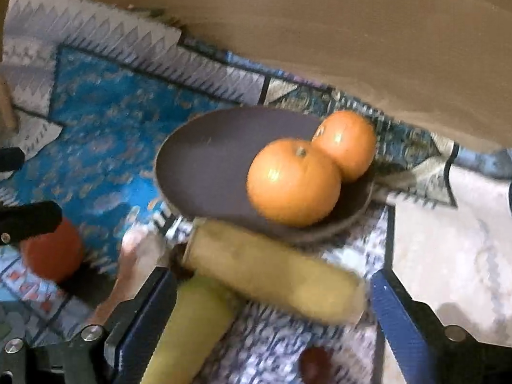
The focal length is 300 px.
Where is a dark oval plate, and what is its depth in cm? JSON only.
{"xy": [202, 167], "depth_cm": 27.1}
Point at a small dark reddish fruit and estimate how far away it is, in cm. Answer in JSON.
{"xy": [315, 367], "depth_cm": 13.8}
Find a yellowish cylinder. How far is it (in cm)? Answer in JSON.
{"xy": [275, 273], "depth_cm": 15.4}
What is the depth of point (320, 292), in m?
0.152
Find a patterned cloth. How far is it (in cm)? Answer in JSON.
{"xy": [97, 129], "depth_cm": 31.6}
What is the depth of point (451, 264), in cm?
20.9
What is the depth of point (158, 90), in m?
0.314
